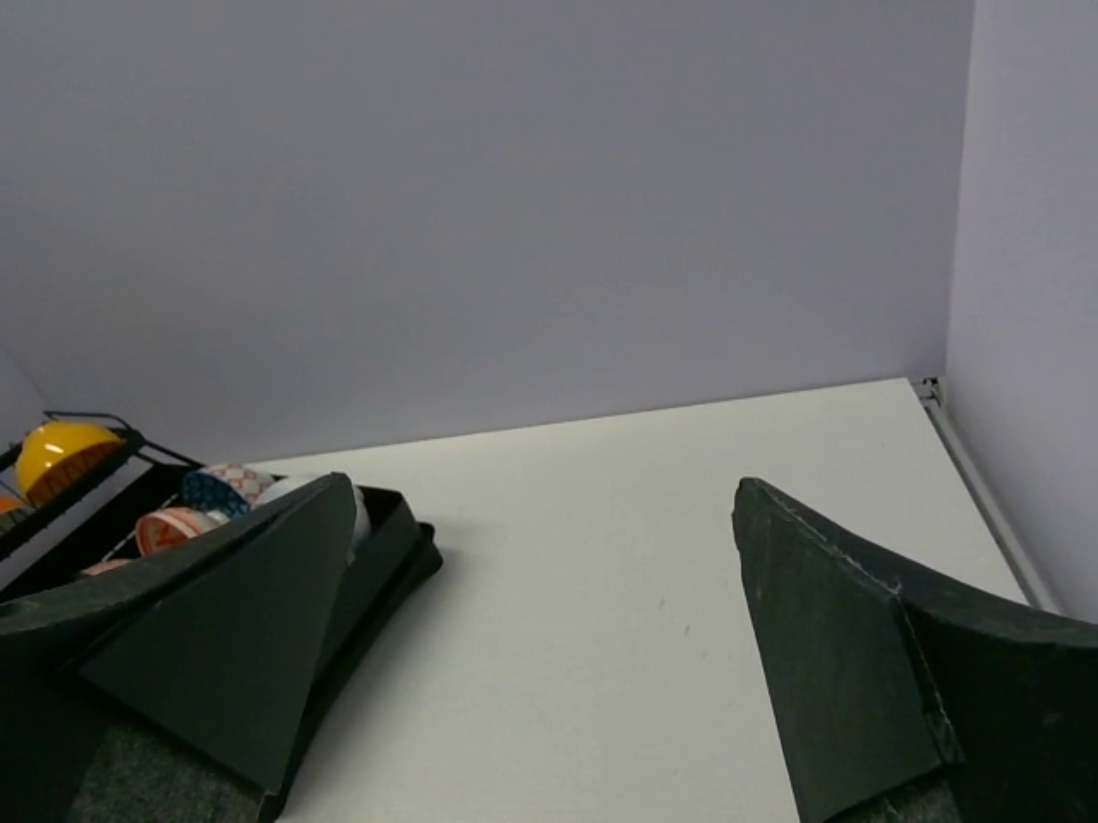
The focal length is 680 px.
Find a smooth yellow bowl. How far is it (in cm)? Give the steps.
Pixel: (62, 450)
Opposite edges: (40, 426), (79, 475)
Apparent size = √((79 − 40)² + (475 − 426)²) = 63 px
Actual size ≈ 7.2 cm
Distance from the camera = focal length × actual size ÷ apparent size = 680 × 7.2 ÷ 63 = 77.7 cm
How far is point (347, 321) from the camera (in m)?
0.828
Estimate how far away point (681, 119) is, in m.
0.647
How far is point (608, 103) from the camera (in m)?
0.647
